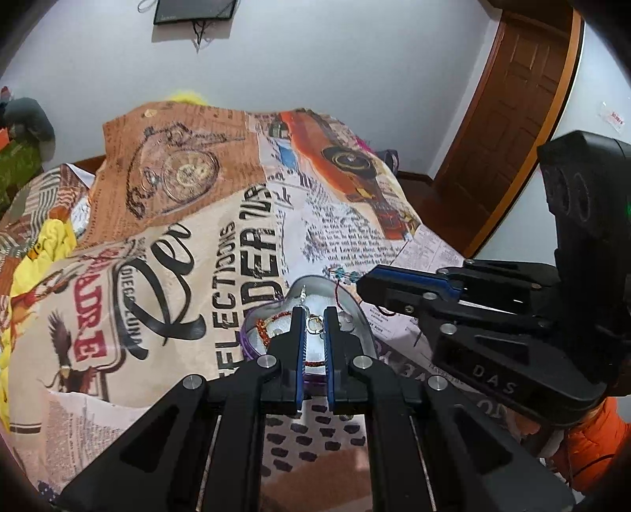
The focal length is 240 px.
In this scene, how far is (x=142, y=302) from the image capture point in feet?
0.60

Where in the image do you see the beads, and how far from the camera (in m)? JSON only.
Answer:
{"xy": [342, 273], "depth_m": 0.267}

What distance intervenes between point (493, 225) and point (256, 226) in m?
1.23

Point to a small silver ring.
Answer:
(313, 324)

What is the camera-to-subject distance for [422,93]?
1.39 m

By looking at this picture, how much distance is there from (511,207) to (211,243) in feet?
4.24

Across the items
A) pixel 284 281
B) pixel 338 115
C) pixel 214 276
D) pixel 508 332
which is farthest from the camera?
pixel 338 115

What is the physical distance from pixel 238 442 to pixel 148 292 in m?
0.21

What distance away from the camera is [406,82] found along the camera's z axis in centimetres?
129.5

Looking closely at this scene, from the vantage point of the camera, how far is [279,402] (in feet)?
0.21

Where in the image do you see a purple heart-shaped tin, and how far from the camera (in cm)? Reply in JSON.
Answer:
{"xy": [357, 311], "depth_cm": 19.7}

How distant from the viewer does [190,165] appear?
441mm

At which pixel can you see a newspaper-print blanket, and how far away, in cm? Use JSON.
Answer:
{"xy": [189, 252], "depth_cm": 25.3}

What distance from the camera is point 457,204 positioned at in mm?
1803

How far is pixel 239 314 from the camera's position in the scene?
207 millimetres

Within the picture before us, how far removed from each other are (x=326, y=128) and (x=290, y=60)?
767 millimetres

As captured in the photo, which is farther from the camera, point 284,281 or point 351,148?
point 351,148

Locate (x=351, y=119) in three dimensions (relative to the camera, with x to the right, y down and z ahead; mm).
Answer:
(235, -897, 1439)

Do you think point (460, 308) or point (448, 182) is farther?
point (448, 182)

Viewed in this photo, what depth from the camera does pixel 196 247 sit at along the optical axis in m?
0.26

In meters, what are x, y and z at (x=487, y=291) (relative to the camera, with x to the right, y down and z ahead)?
(0.101, 0.022, 0.116)

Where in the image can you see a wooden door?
[513,99]
